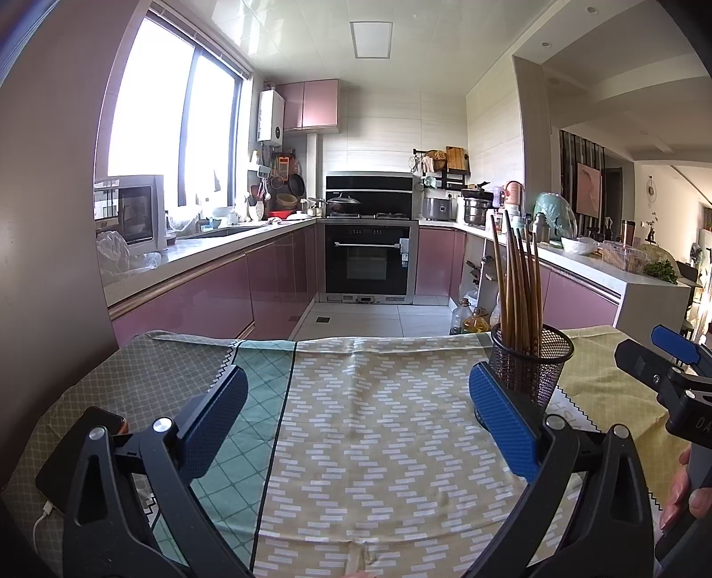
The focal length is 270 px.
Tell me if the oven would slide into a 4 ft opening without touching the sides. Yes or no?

Yes.

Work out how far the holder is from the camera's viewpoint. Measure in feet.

Around 0.6 ft.

